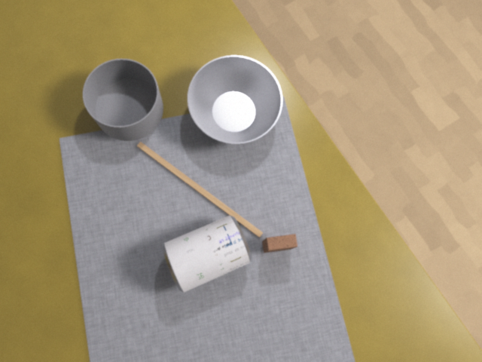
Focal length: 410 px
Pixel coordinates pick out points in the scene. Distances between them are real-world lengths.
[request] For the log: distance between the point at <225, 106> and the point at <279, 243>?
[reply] Approx. 0.244 m.
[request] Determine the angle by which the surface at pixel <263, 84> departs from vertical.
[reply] Approx. 36 deg.
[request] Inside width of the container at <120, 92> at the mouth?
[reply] Approx. 0.107 m.
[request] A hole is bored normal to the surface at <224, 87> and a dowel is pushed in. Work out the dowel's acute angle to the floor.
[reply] Approx. 43 deg.
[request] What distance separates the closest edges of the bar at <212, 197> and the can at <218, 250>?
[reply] Approx. 0.012 m.
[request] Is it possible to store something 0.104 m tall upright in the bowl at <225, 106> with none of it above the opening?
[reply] Nope.
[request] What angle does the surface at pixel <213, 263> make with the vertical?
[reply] Approx. 60 deg.
